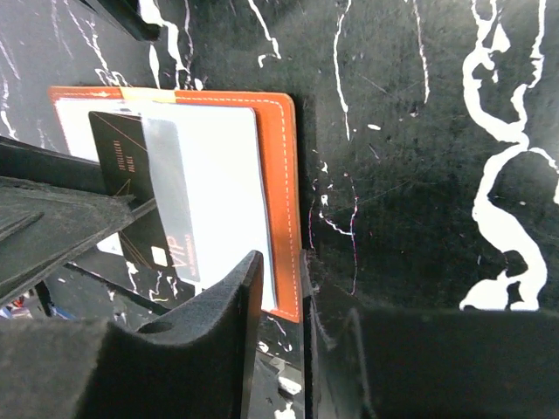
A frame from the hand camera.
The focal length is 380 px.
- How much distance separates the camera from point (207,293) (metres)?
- About 0.098 metres.
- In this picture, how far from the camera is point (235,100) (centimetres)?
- Close to 14.6 centimetres.
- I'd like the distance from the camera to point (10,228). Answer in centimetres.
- Looks like 15.3 centimetres.
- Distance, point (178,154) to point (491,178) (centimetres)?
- Around 12.3 centimetres, point to point.
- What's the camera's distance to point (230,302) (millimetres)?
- Estimated at 91 millimetres.
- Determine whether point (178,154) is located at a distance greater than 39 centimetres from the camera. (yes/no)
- No
